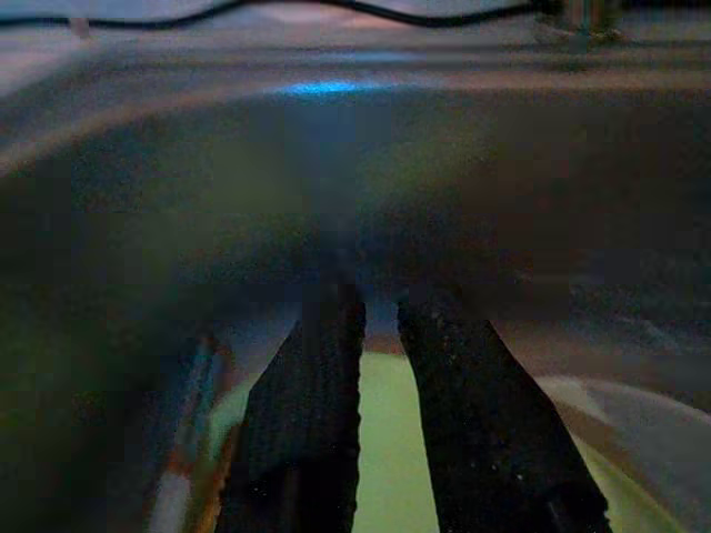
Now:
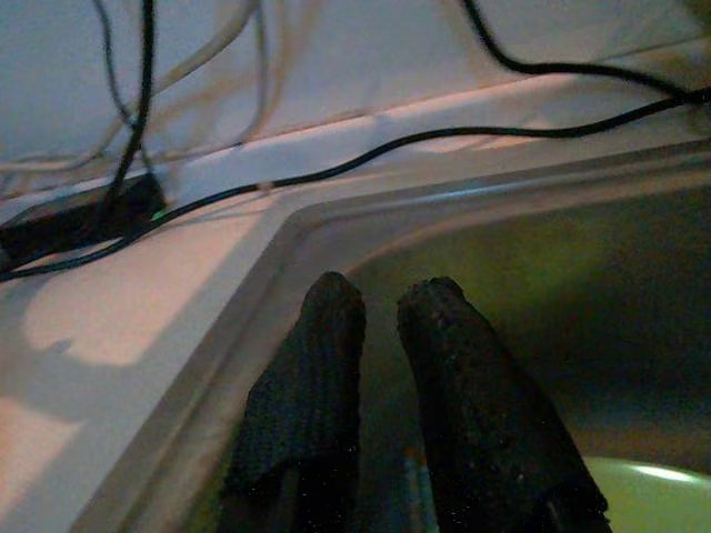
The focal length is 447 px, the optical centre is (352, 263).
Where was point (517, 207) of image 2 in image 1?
[340, 80]
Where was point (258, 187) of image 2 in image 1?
[70, 22]
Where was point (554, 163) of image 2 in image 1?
[399, 47]
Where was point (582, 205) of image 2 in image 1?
[408, 90]
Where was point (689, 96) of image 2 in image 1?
[547, 3]
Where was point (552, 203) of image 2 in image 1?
[378, 82]
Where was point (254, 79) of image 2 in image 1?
out of view
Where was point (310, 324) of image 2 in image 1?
on the gripper
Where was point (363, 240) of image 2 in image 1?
[157, 88]
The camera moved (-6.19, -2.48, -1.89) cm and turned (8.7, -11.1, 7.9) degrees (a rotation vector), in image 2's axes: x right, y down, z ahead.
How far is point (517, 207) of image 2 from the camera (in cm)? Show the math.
Same point in image 1: (340, 80)
Lens distortion: small
Corrected for the turn = (340, 80) rotated by (-8.7, 11.1, -7.9) degrees = (406, 151)
Disparity in x = 406 - 517 = -111 px
Pixels from centre = 406 - 352 = 54 px
Depth = (focal length × move right - pixels from centre × move ahead) / disparity = (447 × (-6.19) - 54 × (-1.89)) / (-111) = (-2766.93 - (-102.06)) / (-111) = -2664.87 / (-111) = 24.0 cm
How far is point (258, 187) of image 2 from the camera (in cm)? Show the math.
Same point in image 1: (70, 22)
Lens distortion: small
Corrected for the turn = (70, 22) rotated by (-8.7, 11.1, -7.9) degrees = (170, 150)
Disparity in x = 170 - 258 = -88 px
Pixels from centre = 170 - 352 = -182 px
Depth = (focal length × move right - pixels from centre × move ahead) / disparity = (447 × (-6.19) - (-182) × (-1.89)) / (-88) = (-2766.93 - 343.98) / (-88) = -3110.91 / (-88) = 35.4 cm
